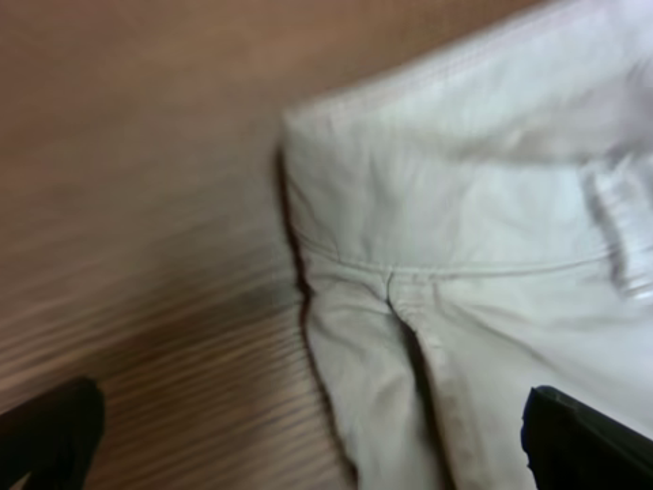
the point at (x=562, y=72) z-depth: 18.2 centimeters
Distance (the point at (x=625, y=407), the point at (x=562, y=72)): 13.4 centimeters
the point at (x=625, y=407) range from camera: 16.9 centimeters
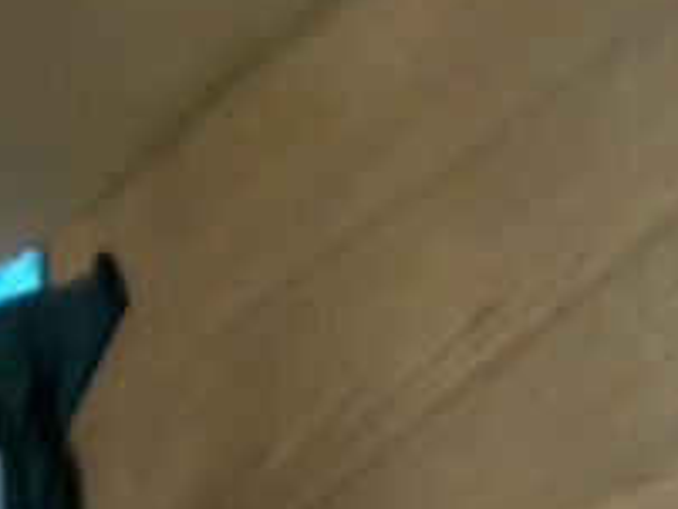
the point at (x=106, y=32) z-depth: 74.2 centimeters
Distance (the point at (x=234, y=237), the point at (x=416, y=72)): 17.5 centimeters
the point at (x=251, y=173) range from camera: 75.5 centimeters
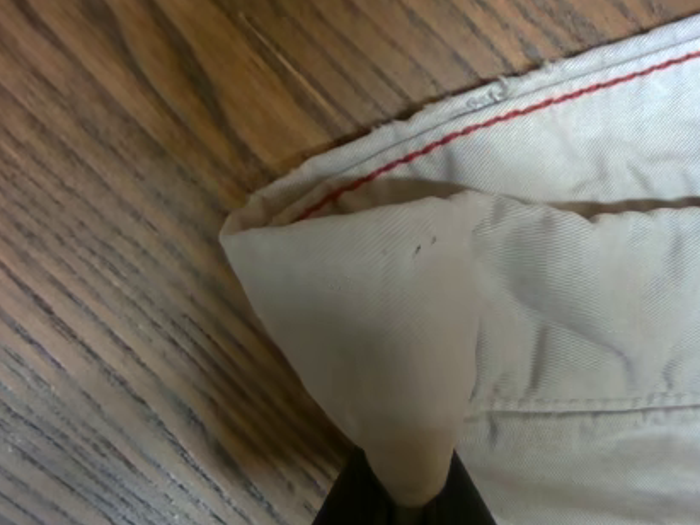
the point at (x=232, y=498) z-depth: 10.7 centimeters
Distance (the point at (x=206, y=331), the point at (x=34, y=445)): 3.7 centimeters
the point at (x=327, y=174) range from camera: 9.8 centimeters
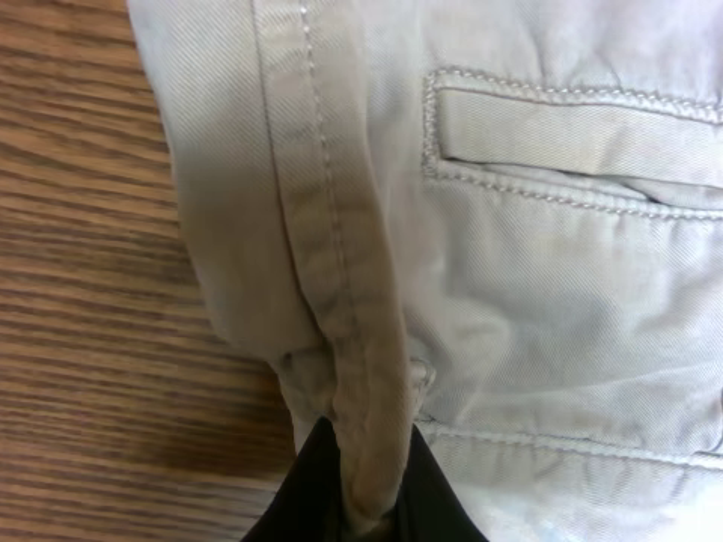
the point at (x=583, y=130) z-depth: 10.8 centimeters
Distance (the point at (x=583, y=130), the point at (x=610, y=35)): 2.1 centimeters
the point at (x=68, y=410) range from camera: 11.0 centimeters
